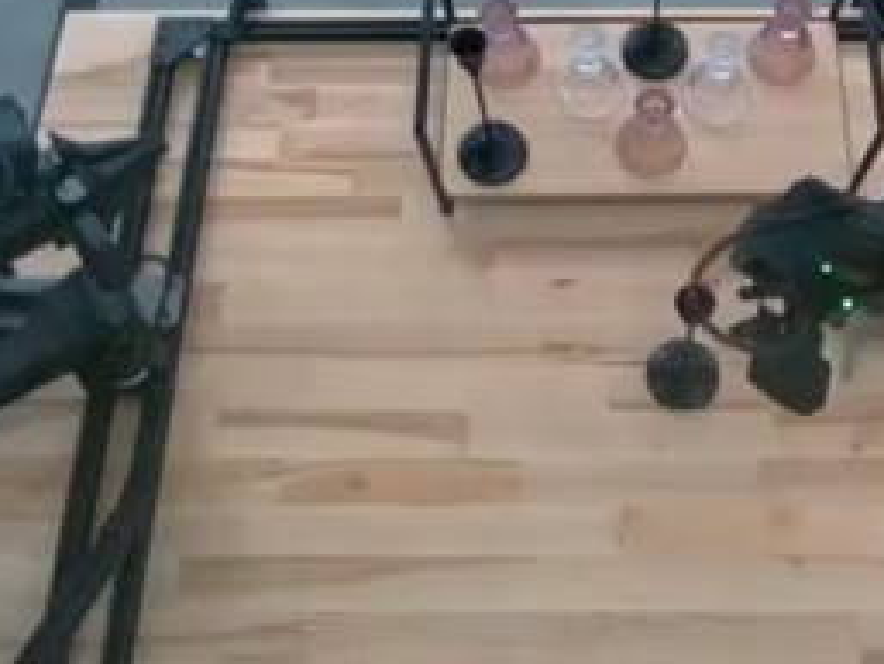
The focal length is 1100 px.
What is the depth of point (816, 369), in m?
0.814
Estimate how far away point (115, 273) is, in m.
0.756
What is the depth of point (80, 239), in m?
0.746
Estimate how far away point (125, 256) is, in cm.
75.2
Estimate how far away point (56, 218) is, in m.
0.777
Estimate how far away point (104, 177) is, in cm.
79.4
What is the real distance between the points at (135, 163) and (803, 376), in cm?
51.8
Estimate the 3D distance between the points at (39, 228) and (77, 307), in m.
0.168
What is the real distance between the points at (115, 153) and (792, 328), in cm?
52.8
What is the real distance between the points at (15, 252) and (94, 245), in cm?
7.6
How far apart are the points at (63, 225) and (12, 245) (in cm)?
3.6
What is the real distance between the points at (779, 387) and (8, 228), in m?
0.555
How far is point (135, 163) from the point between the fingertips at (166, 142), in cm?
3.5
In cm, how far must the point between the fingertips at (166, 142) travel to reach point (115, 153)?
3.9
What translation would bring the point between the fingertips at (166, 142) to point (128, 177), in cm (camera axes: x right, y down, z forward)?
-1.8, 2.7, -2.7
